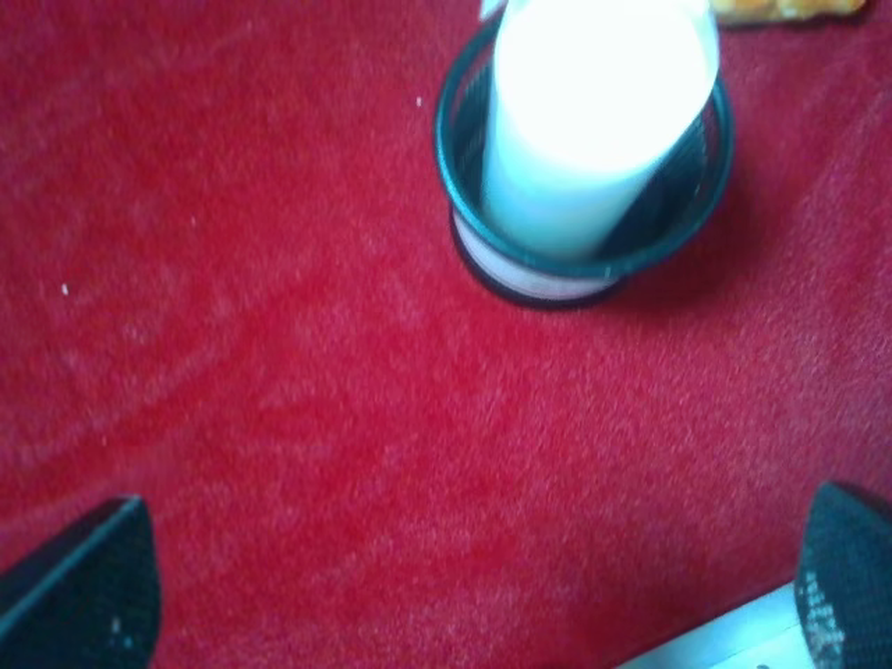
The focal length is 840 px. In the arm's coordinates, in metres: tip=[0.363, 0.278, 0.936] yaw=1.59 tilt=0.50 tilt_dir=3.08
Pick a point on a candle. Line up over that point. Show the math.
Candle: at (602, 82)
Spot straight below the gripper: (438, 464)
Error right in the image ~ 0.034 m
Error up in the image ~ 0.094 m
Image right, in the arm's axes = (cos(yaw), sin(yaw)) = (cos(1.59), sin(1.59)) = (-0.019, 1.000)
Image up, in the arm's axes = (-sin(yaw), cos(yaw)) = (-1.000, -0.019)
Move = error right * image right + error up * image up = 0.034 * (-0.019, 1.000) + 0.094 * (-1.000, -0.019) = (-0.095, 0.032) m
Target = tip + move = (0.363, 0.278) + (-0.095, 0.032) = (0.268, 0.310) m
Length of the move = sqrt((-0.095)**2 + 0.032**2) = 0.100 m
Lined up to begin with (within 0.02 m)? 0.100 >= 0.02, so no
